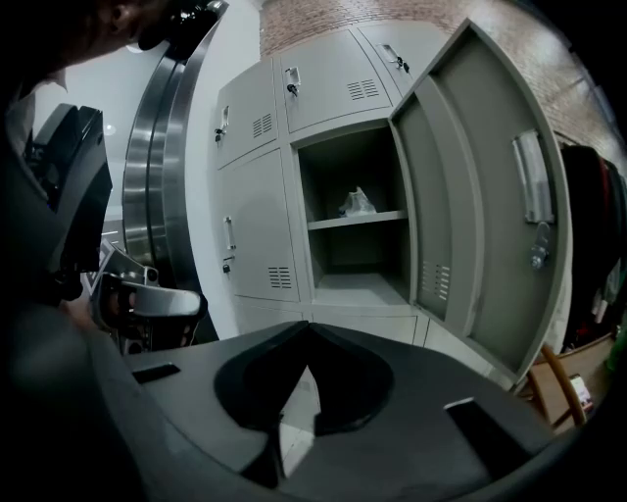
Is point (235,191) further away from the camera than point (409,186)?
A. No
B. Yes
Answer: B
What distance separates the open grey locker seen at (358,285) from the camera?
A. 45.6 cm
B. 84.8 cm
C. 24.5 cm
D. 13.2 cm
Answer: A
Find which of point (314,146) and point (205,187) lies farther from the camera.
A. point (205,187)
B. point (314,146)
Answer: A
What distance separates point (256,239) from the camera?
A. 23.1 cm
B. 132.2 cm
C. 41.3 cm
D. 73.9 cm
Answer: C
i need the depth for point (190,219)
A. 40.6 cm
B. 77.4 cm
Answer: A
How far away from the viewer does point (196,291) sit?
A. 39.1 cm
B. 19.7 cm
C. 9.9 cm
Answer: A
